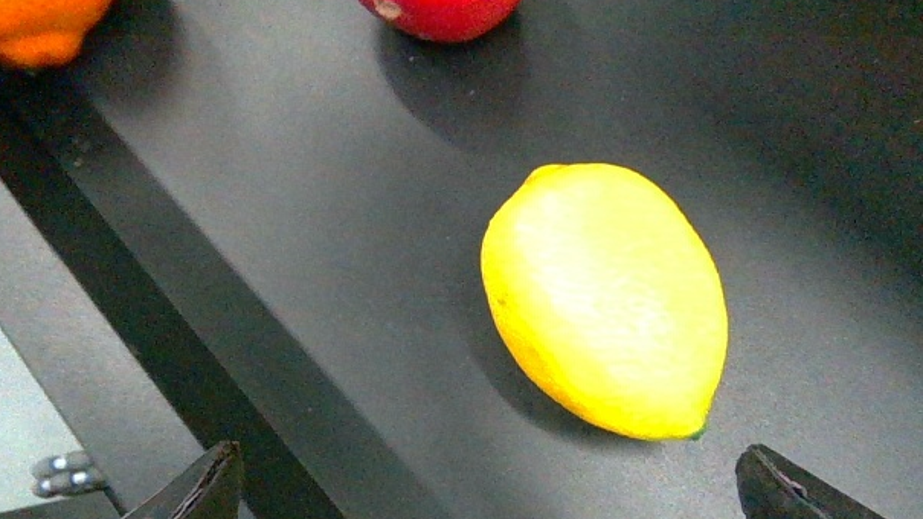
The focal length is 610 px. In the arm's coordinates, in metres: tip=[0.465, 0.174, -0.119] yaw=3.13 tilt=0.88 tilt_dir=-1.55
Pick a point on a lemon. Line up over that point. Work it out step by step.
Lemon: at (603, 284)
Spot straight below the gripper: (470, 510)
Gap right in the picture: about 0.033 m
Gap up in the picture: about 0.051 m
Picture right, in the arm's axes = (cos(yaw), sin(yaw)) = (cos(3.13), sin(3.13)) = (-1.000, 0.012)
Picture up, in the arm's axes = (-sin(yaw), cos(yaw)) = (-0.012, -1.000)
Move = gap right * picture right + gap up * picture up = 0.033 * (-1.000, 0.012) + 0.051 * (-0.012, -1.000) = (-0.034, -0.051) m
Target = tip + move = (0.465, 0.174) + (-0.034, -0.051) = (0.431, 0.123) m
Distance to move = sqrt((-0.034)^2 + (-0.051)^2) = 0.061 m
Lined up before the move (within 0.02 m)? 0.061 >= 0.02, so no
